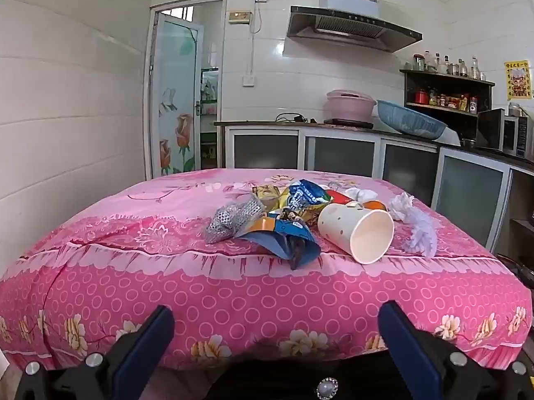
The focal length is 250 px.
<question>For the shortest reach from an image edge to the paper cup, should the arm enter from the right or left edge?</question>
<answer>right</answer>
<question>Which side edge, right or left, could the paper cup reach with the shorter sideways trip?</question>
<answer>right</answer>
